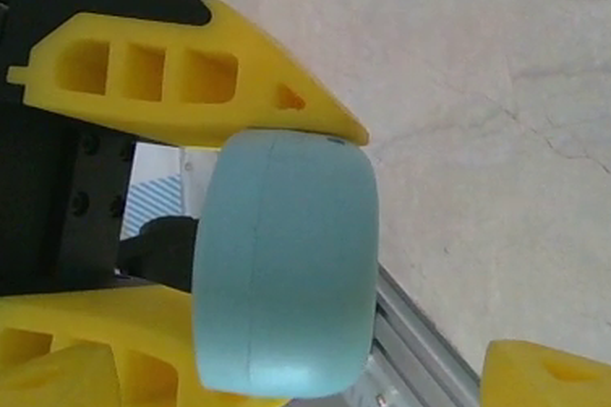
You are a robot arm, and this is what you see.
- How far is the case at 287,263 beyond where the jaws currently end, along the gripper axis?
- About 0.6 centimeters
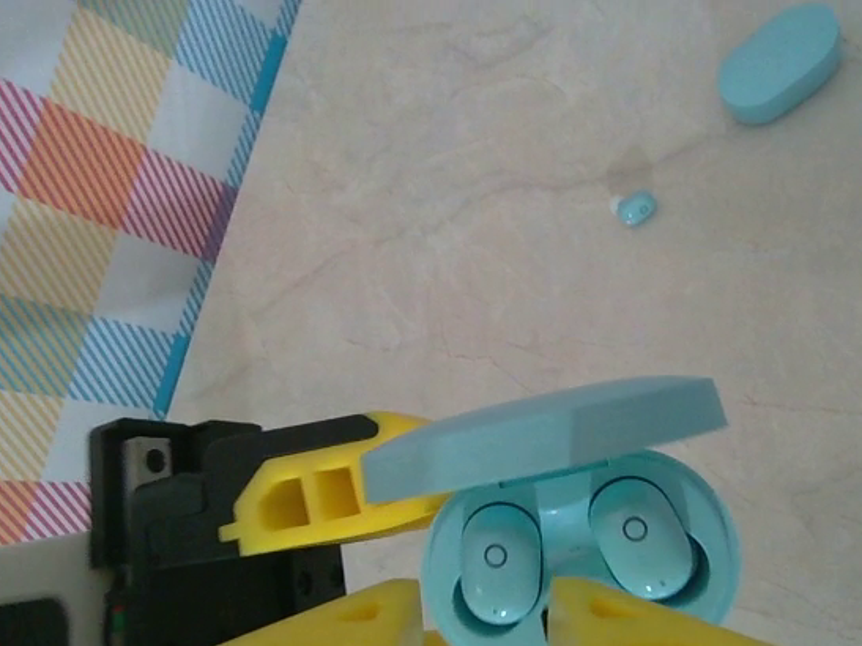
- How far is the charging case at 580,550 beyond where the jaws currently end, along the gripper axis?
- About 2.0 centimeters
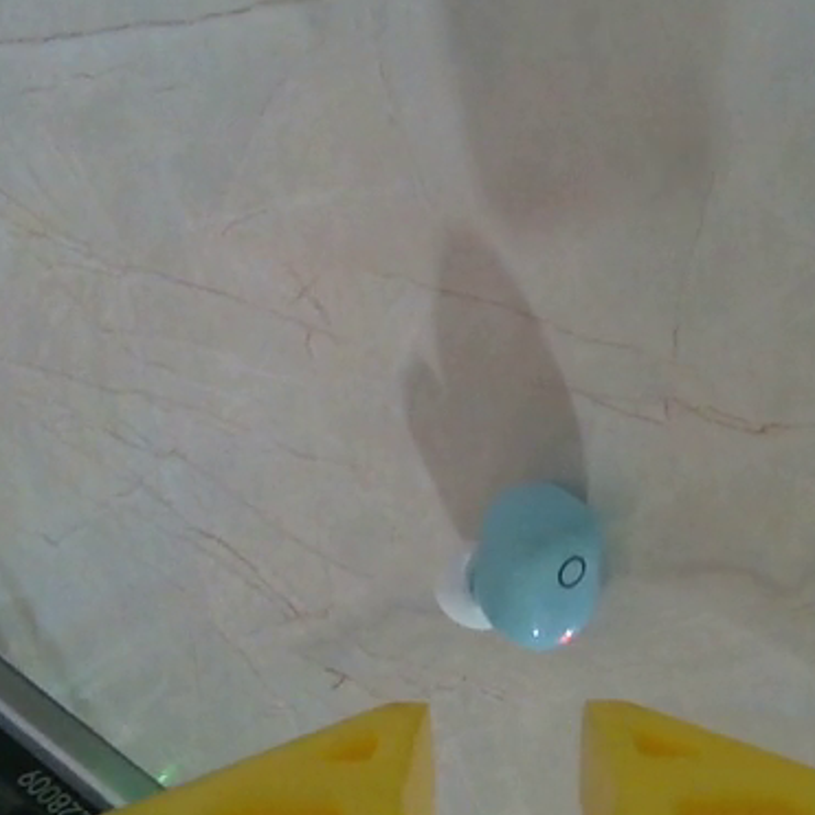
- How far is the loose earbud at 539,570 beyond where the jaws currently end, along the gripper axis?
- About 1.9 centimeters
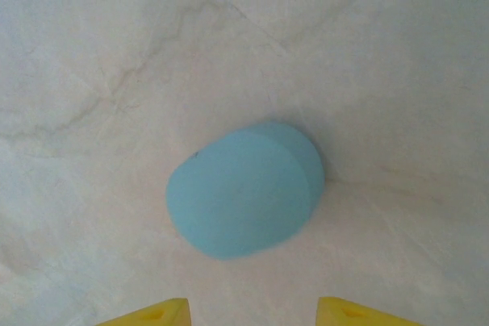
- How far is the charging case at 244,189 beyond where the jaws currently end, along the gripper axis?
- About 2.1 centimeters
